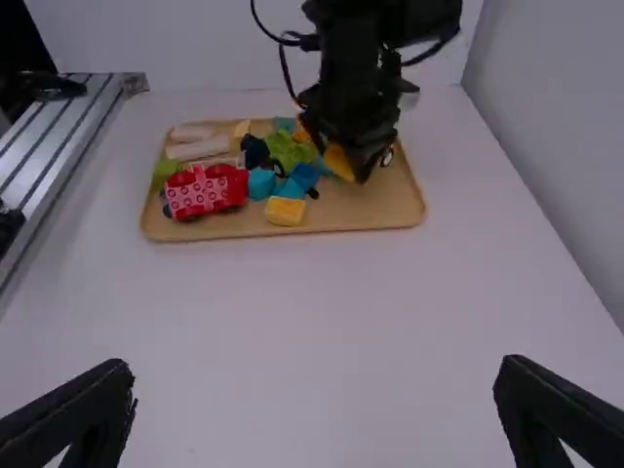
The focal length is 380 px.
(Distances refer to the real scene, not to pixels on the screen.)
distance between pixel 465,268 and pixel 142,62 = 0.676 m
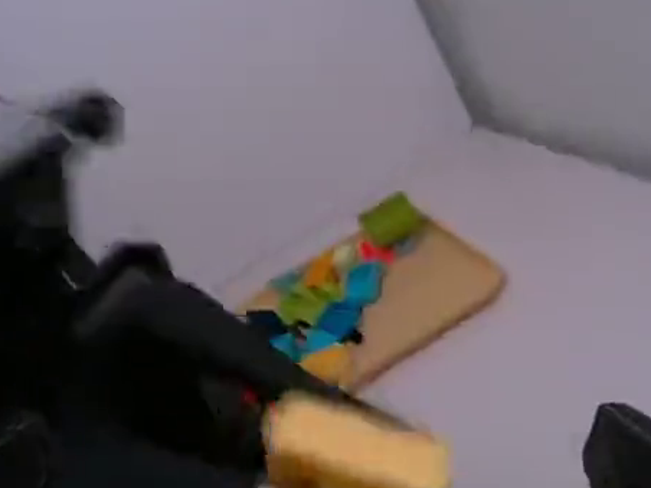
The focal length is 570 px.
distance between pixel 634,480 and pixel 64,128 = 0.119 m
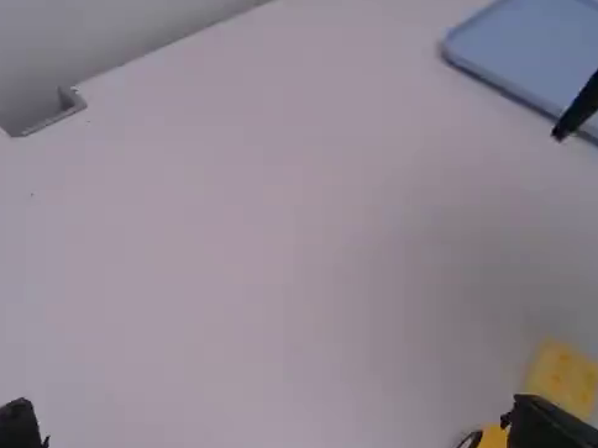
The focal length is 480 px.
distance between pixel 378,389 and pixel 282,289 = 0.086 m
